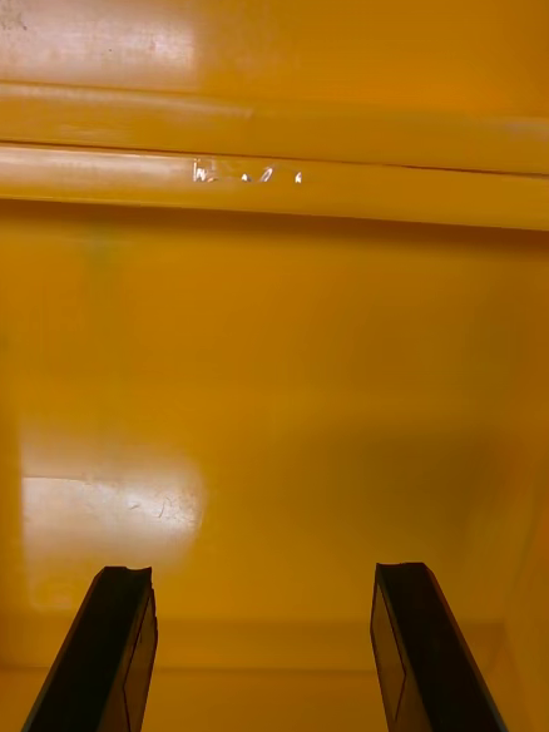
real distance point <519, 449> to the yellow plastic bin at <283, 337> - 134 mm
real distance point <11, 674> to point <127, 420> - 181 mm
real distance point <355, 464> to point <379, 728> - 159 mm
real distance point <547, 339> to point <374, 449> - 96 mm
